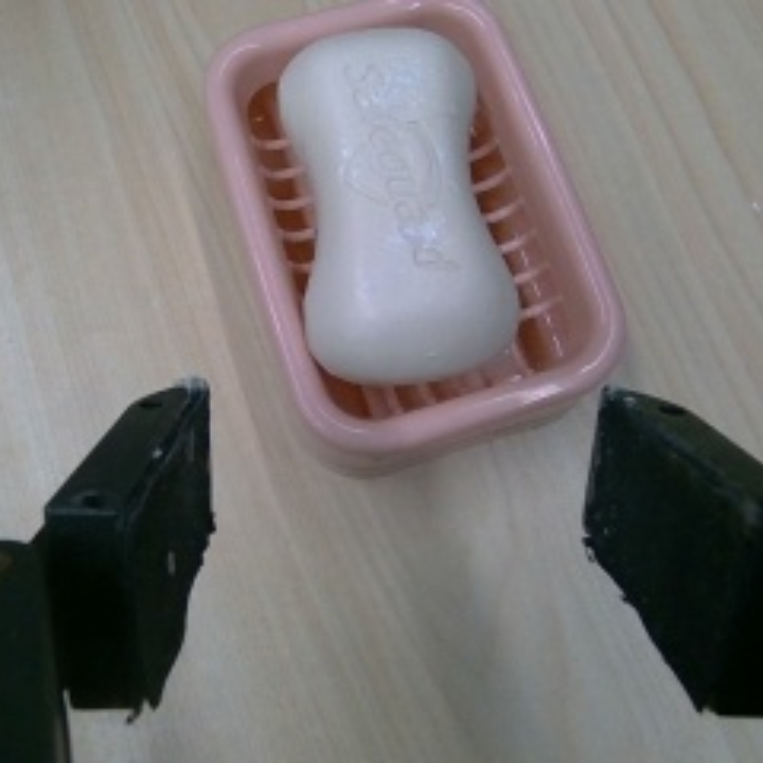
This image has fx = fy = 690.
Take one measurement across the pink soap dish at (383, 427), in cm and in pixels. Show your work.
Actual size ≈ 8.4 cm
Opposite edges: (252, 273), (559, 171)
Apparent size = √((559 − 252)² + (273 − 171)²) = 324 px
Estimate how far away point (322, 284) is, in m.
0.161
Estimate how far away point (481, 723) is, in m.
0.177
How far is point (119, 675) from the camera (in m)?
0.070
